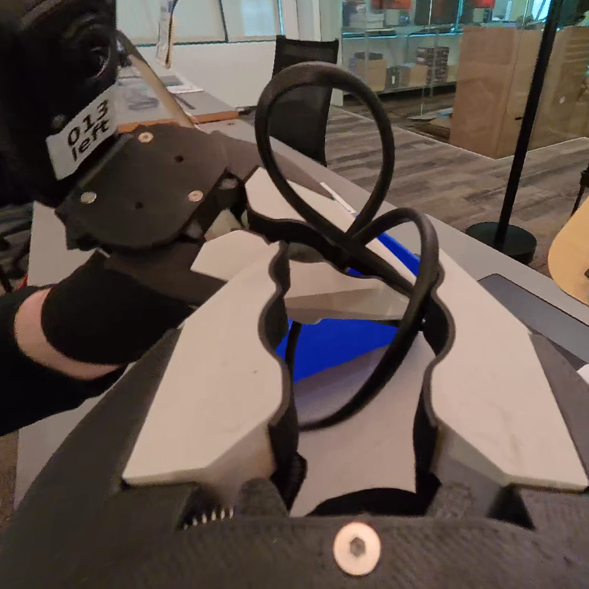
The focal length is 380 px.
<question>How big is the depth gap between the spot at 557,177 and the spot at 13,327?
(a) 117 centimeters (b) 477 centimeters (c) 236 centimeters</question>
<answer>c</answer>
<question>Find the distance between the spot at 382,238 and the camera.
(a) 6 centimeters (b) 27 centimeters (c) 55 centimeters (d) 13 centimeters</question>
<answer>c</answer>
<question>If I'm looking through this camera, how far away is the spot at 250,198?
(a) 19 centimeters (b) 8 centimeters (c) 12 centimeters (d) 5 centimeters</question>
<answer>a</answer>
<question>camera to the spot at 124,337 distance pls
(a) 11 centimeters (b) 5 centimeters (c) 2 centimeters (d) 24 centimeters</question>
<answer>d</answer>
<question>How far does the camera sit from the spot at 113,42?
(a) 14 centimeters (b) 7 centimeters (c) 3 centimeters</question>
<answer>a</answer>
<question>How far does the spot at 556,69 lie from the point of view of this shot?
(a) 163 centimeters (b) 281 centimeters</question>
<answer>b</answer>
